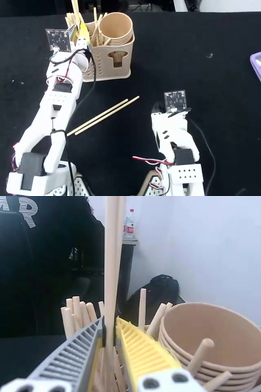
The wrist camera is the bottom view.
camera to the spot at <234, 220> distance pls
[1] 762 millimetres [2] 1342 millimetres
[1]
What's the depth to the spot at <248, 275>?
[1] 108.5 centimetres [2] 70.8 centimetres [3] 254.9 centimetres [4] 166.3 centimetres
[2]
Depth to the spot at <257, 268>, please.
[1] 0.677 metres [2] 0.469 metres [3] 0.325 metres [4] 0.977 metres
[1]
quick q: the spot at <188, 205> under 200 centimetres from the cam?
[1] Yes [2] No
[1]
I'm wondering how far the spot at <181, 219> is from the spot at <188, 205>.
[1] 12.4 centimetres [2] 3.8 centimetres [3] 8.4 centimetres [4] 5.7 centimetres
[3]
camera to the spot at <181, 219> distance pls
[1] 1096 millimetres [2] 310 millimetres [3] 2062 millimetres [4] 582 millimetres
[1]
